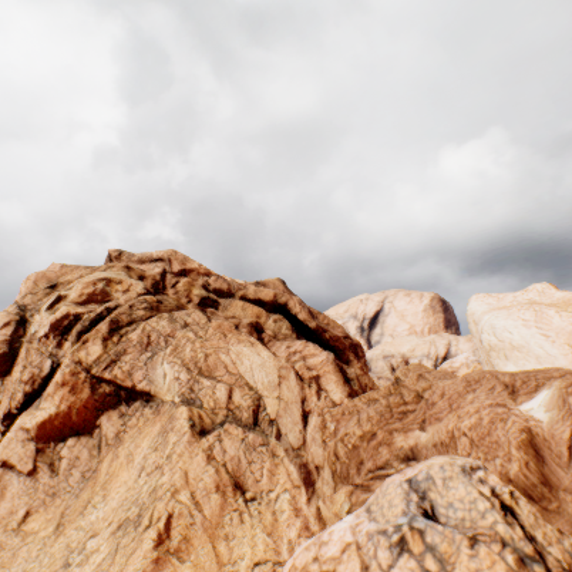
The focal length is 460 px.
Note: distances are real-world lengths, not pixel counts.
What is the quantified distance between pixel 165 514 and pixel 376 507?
363 inches

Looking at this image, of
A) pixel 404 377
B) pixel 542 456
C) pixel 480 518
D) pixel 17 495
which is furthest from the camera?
pixel 404 377

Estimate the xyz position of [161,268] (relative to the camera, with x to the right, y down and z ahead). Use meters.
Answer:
(-10.19, -1.43, 36.21)

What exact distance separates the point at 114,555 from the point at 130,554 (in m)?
0.87

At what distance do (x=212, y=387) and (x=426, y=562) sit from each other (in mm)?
13743

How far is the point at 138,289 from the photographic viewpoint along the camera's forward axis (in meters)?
31.9

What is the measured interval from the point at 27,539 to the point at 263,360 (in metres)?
15.3

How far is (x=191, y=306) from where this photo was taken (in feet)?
116

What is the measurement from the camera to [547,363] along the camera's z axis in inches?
1251

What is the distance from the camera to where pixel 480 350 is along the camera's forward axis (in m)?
38.9

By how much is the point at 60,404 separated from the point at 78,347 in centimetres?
319

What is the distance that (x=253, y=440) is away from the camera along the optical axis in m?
25.9

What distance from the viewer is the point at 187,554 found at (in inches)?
827

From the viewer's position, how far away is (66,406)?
2537 centimetres

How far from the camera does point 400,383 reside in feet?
105

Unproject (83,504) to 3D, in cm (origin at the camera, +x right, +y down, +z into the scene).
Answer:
(-1006, 1063, 2314)

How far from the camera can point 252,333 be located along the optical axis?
34.9 metres

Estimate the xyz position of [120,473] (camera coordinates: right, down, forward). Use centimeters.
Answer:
(-845, 933, 2366)

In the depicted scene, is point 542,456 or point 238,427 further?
point 238,427

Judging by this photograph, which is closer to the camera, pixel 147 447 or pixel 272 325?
pixel 147 447

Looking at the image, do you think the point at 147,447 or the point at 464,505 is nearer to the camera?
the point at 464,505

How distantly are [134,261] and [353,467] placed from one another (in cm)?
2249

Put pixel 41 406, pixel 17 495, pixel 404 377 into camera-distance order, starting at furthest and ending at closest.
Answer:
pixel 404 377 > pixel 41 406 > pixel 17 495
